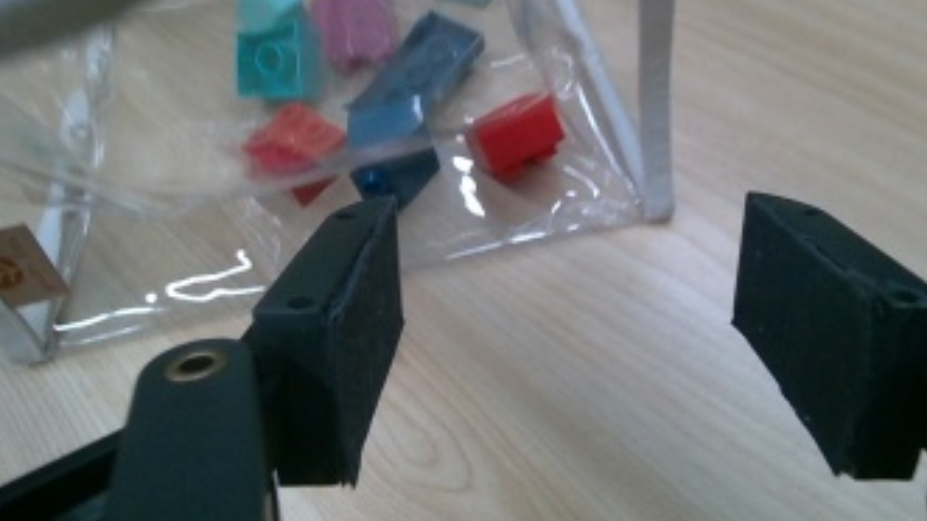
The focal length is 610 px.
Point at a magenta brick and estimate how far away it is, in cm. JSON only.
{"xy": [351, 12], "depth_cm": 28.0}
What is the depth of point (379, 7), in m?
0.285
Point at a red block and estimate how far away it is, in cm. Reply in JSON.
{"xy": [516, 135], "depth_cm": 22.6}
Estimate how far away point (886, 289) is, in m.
0.068
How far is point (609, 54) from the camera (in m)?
0.288
